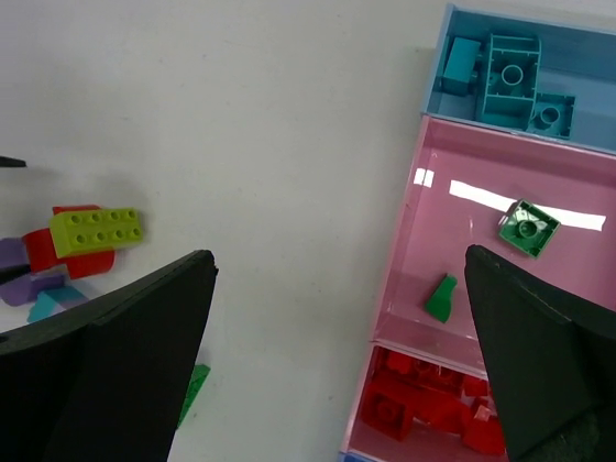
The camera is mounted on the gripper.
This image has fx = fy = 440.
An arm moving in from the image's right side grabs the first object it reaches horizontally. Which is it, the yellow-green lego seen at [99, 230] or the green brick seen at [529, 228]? The green brick
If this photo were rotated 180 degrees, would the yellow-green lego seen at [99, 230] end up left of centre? No
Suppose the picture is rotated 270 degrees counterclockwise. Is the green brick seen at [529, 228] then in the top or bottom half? Bottom
